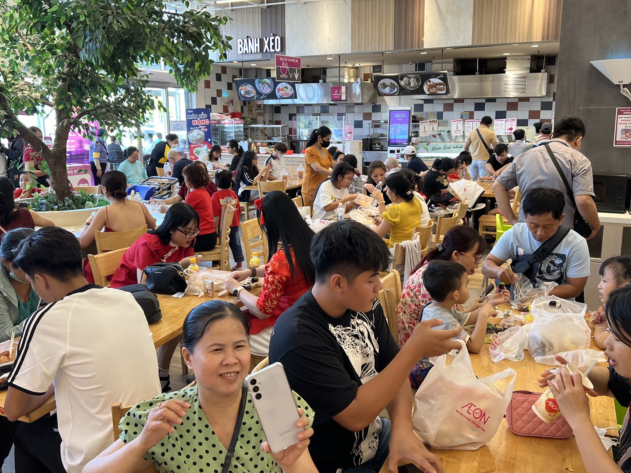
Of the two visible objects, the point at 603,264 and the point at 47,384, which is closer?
the point at 47,384

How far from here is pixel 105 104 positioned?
5.14 meters

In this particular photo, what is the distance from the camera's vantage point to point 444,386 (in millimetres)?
1484

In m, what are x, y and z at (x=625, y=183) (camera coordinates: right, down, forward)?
(2.51, -0.43, 4.18)

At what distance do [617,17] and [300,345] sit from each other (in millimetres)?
4440

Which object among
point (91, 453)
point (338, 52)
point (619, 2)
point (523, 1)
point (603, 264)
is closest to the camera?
point (91, 453)

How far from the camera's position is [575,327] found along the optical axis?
82.9 inches

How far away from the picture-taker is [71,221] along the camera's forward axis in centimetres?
489

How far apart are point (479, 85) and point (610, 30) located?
690 cm

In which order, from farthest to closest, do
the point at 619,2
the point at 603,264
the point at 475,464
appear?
the point at 619,2 → the point at 603,264 → the point at 475,464

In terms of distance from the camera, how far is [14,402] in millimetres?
1787

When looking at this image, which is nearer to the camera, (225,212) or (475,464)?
(475,464)

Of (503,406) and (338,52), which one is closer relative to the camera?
(503,406)

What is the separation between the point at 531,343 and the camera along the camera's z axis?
84.6 inches

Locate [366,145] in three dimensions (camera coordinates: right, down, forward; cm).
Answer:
(129, -230, 1295)

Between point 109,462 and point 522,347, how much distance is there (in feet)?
5.34

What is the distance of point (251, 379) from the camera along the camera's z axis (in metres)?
1.13

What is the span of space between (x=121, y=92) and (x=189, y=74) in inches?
47.6

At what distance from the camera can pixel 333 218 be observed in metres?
5.57

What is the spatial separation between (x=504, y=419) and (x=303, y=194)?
225 inches

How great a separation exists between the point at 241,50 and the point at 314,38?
2.16 meters

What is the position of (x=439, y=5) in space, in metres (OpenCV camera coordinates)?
(2.57, -4.79, 10.52)

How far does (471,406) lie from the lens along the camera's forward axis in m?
1.47
